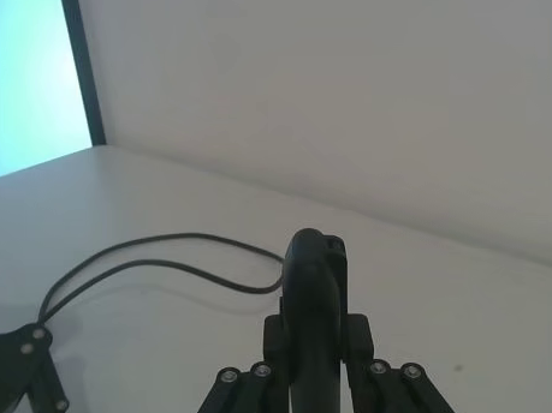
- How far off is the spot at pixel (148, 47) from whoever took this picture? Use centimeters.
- Around 71.3 cm
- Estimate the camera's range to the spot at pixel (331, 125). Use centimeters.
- Around 59.0 cm
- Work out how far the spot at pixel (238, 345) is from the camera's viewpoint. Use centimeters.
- Around 40.0 cm
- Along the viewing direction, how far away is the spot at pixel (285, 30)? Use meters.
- Around 0.567 m
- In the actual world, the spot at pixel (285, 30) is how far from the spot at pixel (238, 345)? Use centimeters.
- Around 37.0 cm
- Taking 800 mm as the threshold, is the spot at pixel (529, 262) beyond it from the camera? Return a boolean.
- False
